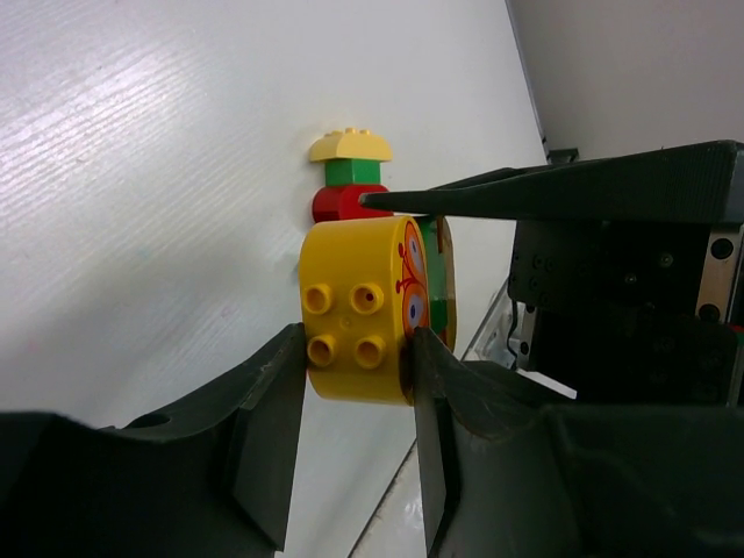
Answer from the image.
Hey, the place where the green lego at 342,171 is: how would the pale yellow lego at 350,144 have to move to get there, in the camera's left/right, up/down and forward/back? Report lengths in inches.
left by 0.3, down by 0.7 and forward by 0.4
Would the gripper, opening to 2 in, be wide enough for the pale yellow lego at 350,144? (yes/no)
Yes
